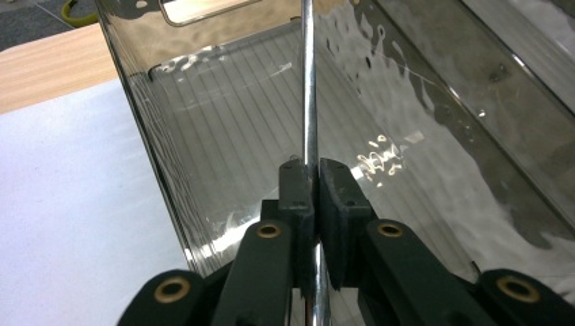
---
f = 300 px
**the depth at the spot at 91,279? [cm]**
18.1 cm

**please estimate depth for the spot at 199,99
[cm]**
23.4 cm

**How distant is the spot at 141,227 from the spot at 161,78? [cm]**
12.1 cm

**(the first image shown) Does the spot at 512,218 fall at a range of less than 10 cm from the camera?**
no

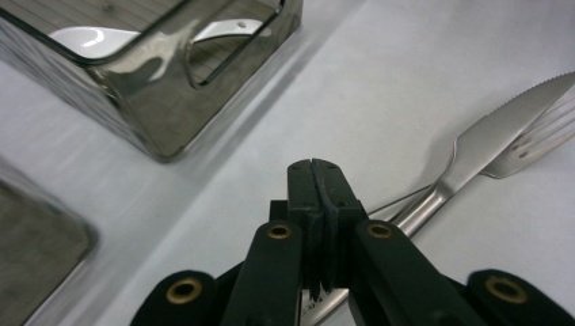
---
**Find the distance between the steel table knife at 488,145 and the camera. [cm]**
15.9 cm

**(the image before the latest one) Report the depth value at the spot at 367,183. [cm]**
21.0 cm

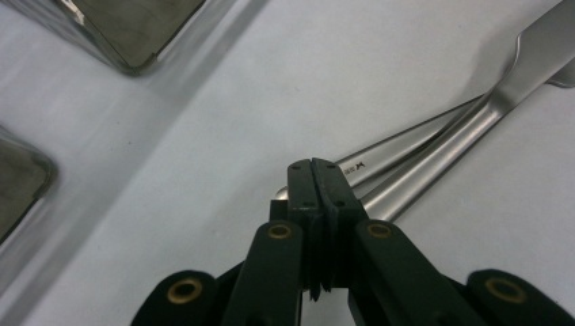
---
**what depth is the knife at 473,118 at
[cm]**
11.6 cm

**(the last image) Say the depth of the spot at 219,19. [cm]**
13.8 cm

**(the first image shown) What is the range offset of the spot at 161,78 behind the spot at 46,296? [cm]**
6.3 cm

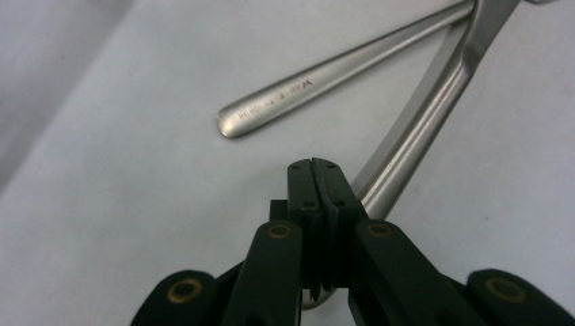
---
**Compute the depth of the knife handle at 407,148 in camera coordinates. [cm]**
11.4 cm

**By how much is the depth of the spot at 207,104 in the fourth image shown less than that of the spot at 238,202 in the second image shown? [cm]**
4.5 cm

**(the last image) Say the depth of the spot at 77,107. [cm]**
11.1 cm

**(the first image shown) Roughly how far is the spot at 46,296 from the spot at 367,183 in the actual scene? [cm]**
21.5 cm

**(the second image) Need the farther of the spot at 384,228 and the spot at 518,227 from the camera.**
the spot at 518,227

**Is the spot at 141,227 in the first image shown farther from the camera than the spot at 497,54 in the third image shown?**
yes

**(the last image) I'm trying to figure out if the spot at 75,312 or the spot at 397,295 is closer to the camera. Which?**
the spot at 397,295

